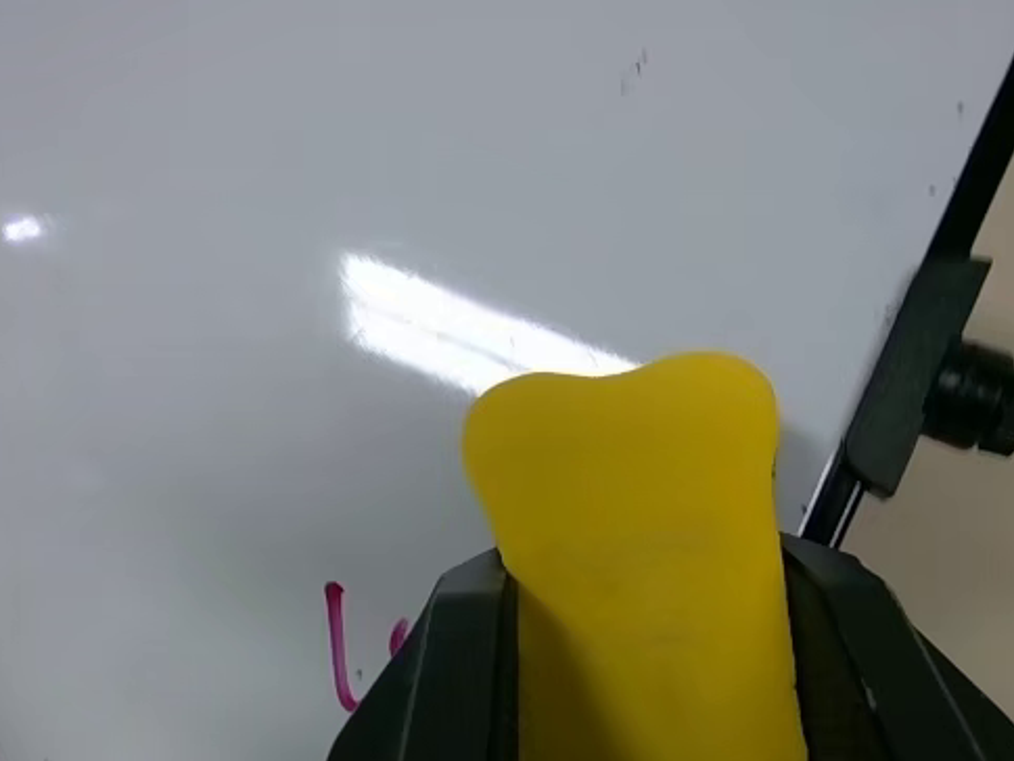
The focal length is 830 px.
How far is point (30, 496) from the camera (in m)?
0.136
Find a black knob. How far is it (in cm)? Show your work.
Position in the image: (985, 402)
Edge pixels: (972, 447), (1003, 351)
Size in the image = √((1003 − 972)² + (447 − 351)²) = 101 px
Actual size ≈ 1.3 cm
Distance = focal length × actual size ÷ size in the image = 830 × 1.3 ÷ 101 = 10.7 cm
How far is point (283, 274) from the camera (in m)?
0.132
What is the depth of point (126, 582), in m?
0.129
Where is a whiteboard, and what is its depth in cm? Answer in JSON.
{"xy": [228, 241], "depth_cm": 13.4}
